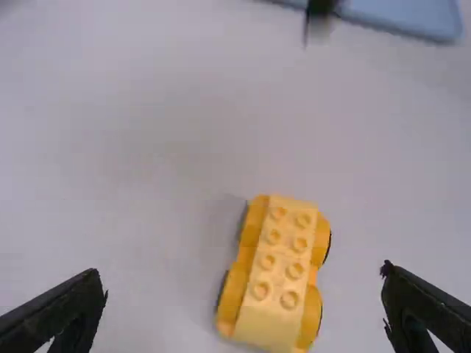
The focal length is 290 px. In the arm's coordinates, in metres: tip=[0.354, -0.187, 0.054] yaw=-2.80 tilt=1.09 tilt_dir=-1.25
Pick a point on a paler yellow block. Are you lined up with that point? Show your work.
Paler yellow block: pixel (270, 301)
Going straight down, the gripper lands at: (238, 318)
Error right in the picture ≈ 0.016 m
Error up in the picture ≈ 0.007 m
Picture right, in the arm's axes = (cos(yaw), sin(yaw)) = (cos(-2.80), sin(-2.80)) = (-0.942, -0.335)
Picture up, in the arm's axes = (-sin(yaw), cos(yaw)) = (0.335, -0.942)
Move = error right · picture right + error up · picture up = 0.016 · (-0.942, -0.335) + 0.007 · (0.335, -0.942) = (-0.013, -0.012) m
New position = tip + move = (0.354, -0.187) + (-0.013, -0.012) = (0.341, -0.199) m
Distance to move = √((-0.013)² + (-0.012)²) = 0.018 m
Lined up (within 0.02 m)? 0.018 < 0.02, so yes
